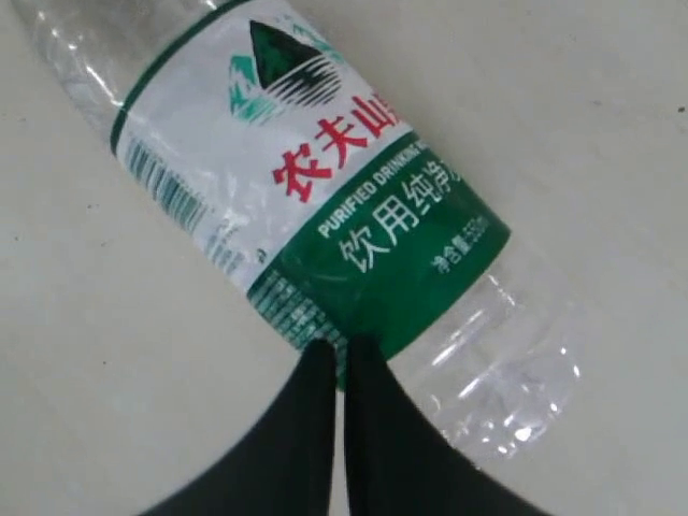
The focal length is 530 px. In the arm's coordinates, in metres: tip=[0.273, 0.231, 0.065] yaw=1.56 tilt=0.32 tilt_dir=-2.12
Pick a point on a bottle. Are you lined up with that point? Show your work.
Bottle: pixel (490, 371)
Where the gripper would land: (392, 289)
Gap right in the picture ~ 0.035 m
Gap up in the picture ~ -0.026 m
Picture right, in the arm's axes = (cos(yaw), sin(yaw)) = (cos(1.56), sin(1.56)) = (0.011, 1.000)
Picture up, in the arm's axes = (-sin(yaw), cos(yaw)) = (-1.000, 0.011)
Move = gap right * picture right + gap up * picture up = 0.035 * (0.011, 1.000) + (-0.026) * (-1.000, 0.011) = (0.026, 0.035) m
Goal = tip + move = (0.273, 0.231) + (0.026, 0.035) = (0.299, 0.266) m
Length of the move = sqrt(0.026**2 + 0.035**2) = 0.044 m
Lined up (within 0.02 m)? 0.044 >= 0.02, so no
